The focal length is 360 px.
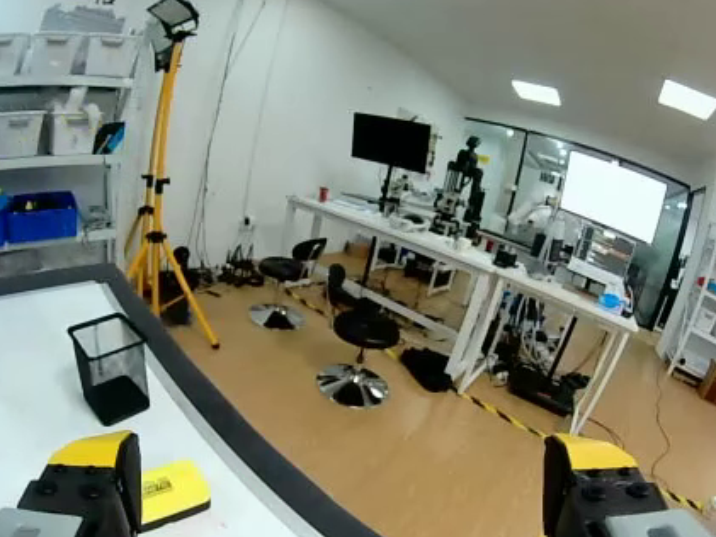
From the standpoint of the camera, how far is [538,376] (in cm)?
213.7

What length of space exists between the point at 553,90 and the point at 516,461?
412.5 centimetres

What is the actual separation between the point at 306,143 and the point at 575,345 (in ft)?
10.765

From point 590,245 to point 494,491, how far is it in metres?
1.391

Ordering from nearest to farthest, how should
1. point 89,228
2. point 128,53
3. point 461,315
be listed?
point 128,53, point 89,228, point 461,315

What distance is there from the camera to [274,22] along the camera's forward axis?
8.104 ft

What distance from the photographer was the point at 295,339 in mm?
2128

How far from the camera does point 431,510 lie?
109.5 cm

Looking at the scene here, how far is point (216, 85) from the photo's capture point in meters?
2.320

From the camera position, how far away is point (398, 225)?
2146 millimetres

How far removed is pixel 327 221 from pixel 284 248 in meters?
1.023

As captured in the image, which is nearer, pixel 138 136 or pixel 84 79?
pixel 84 79

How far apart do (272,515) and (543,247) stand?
107.29 inches

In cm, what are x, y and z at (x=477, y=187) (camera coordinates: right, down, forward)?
(133.3, -90.9, 379.6)

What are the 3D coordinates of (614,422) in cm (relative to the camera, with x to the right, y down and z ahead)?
(173.0, 99.1, 177.3)

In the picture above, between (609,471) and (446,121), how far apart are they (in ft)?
18.433

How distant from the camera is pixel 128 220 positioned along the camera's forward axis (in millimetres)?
2101

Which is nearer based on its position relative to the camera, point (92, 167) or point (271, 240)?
point (92, 167)

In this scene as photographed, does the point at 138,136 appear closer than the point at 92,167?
No

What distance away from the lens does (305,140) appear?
3.193 metres

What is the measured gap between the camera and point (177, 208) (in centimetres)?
241.9

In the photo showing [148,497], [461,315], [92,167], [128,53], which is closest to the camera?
[148,497]

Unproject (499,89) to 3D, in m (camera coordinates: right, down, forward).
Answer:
(1.979, -2.508, 4.282)
